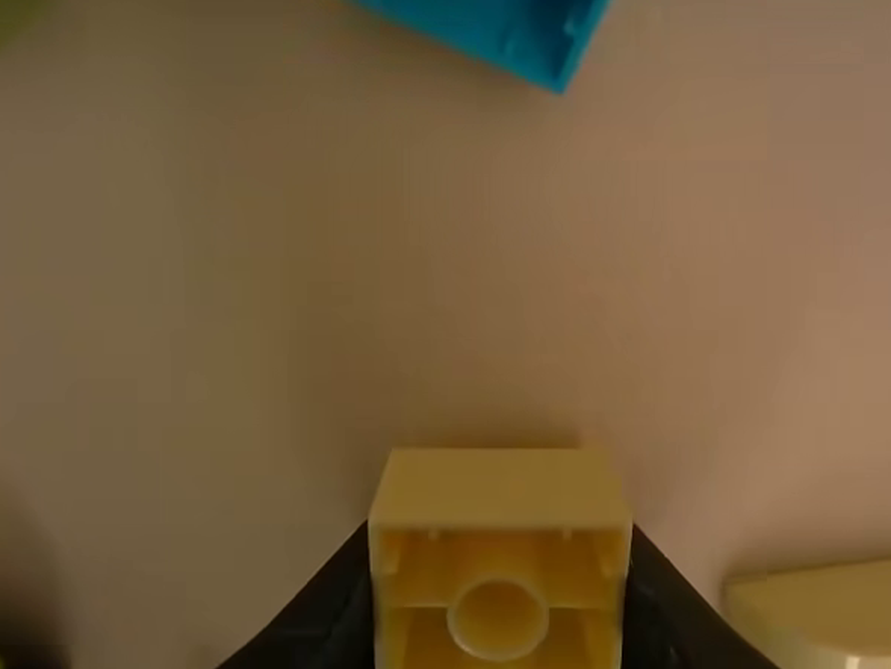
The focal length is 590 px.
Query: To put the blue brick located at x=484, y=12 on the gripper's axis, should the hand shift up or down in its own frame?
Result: up
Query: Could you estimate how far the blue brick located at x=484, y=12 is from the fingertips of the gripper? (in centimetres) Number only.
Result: 7.6
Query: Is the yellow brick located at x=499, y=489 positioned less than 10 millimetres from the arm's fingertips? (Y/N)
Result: N
